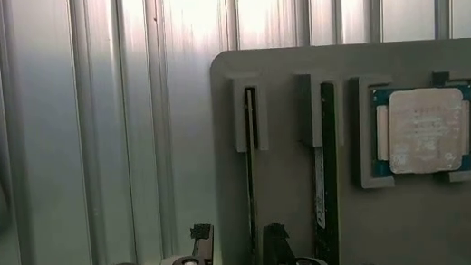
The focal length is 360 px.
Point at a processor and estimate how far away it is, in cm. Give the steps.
Pixel: (422, 130)
Edge pixels: (375, 132), (469, 127)
Apparent size = sqrt((469 - 375)^2 + (132 - 127)^2) = 94 px
Real size ≈ 5.0 cm
Distance from the camera = focal length * real size / apparent size = 360 * 5.0 / 94 = 19.1 cm
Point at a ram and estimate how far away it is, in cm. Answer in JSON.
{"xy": [250, 165], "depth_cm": 17.9}
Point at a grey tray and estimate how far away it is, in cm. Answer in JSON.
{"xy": [430, 242], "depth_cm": 19.9}
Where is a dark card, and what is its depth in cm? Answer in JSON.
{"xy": [327, 165], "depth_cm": 17.2}
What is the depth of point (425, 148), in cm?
18.0
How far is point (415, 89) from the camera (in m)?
0.178
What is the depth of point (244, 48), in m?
0.193
